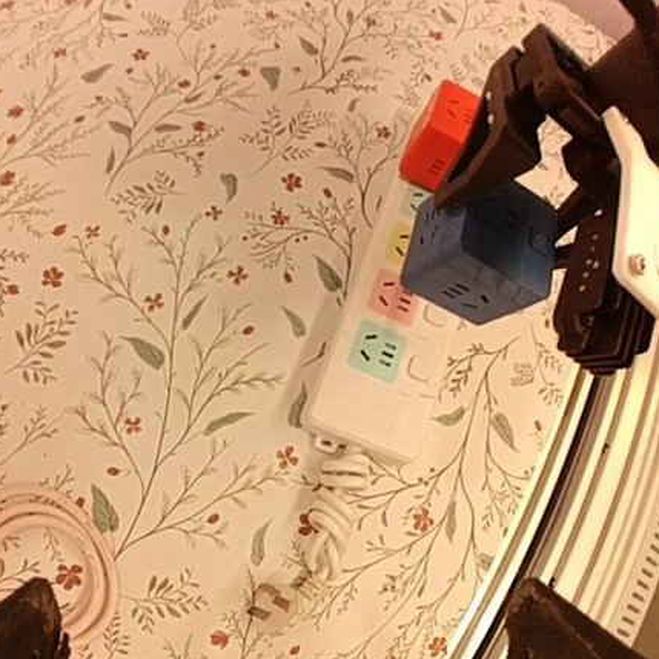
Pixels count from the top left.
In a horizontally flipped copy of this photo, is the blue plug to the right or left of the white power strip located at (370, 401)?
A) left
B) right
A)
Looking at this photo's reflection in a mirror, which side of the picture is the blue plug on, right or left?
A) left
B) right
A)
